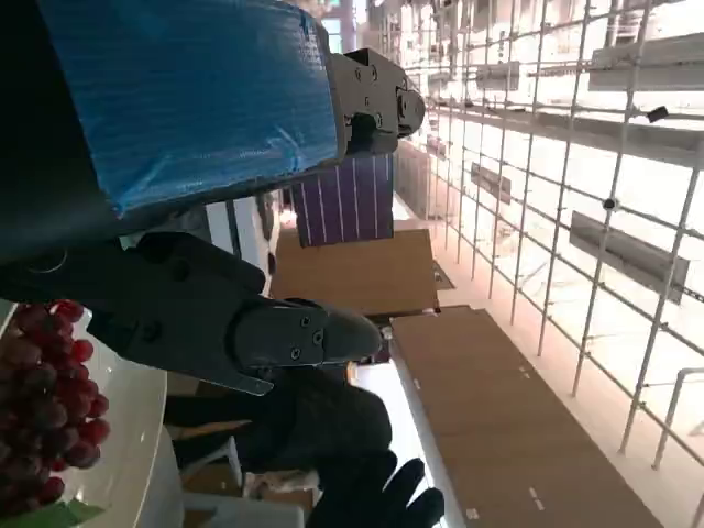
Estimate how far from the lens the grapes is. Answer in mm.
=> 275
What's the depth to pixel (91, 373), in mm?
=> 390
